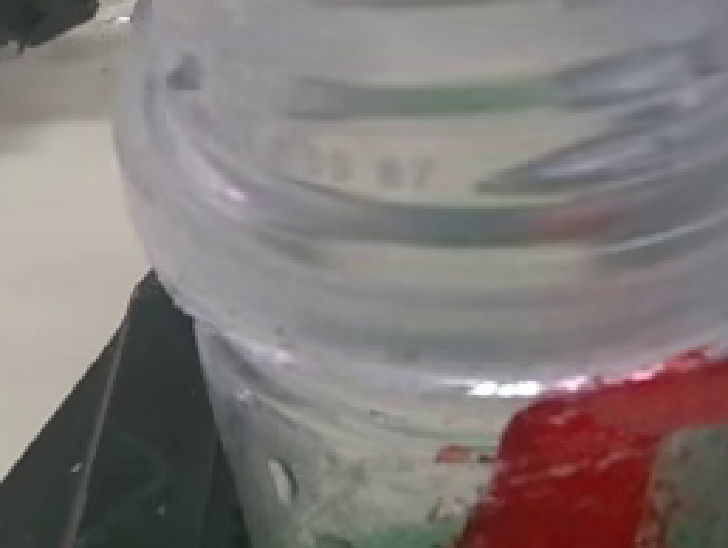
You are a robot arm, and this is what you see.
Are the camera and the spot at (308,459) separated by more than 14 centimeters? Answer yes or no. No
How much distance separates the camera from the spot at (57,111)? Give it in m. 0.381 meters
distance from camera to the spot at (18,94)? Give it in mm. 392 millimeters
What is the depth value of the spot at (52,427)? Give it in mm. 67 millimeters
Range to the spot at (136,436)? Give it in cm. 6.5 centimeters
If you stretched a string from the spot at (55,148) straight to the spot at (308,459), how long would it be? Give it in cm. 32.2 centimeters
